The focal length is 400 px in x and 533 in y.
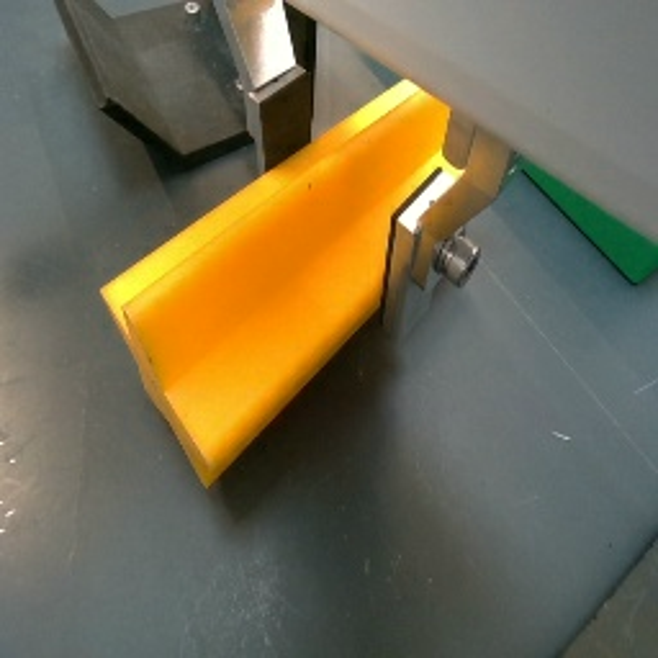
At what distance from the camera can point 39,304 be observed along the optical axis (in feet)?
0.528

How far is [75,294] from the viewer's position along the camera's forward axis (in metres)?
0.164

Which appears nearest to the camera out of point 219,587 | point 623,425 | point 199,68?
point 219,587

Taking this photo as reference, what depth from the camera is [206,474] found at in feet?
0.323

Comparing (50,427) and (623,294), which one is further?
(623,294)

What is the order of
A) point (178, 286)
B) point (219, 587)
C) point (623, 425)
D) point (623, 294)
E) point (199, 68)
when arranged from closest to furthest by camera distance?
point (178, 286) → point (219, 587) → point (623, 425) → point (623, 294) → point (199, 68)

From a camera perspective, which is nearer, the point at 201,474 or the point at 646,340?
the point at 201,474

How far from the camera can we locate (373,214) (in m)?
0.139

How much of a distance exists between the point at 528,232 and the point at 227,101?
166 mm

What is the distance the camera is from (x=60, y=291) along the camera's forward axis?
165mm

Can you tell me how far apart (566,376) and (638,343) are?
0.132 feet

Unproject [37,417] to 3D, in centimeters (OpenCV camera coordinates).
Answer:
(-10.0, 2.3, 14.0)

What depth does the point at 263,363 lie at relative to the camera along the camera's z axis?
4.17 inches

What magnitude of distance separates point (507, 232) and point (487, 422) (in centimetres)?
8.4

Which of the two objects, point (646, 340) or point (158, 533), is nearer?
point (158, 533)

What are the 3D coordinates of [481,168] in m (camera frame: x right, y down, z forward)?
(0.038, -0.028, 0.094)

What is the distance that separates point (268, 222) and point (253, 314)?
0.066 ft

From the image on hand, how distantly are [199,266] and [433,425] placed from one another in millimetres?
94

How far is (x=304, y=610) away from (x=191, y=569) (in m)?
0.036

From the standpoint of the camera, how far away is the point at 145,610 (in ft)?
0.379

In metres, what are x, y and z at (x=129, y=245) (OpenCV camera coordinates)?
(-0.086, -0.028, 0.178)

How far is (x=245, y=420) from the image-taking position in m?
0.098

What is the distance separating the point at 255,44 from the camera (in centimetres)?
12.2
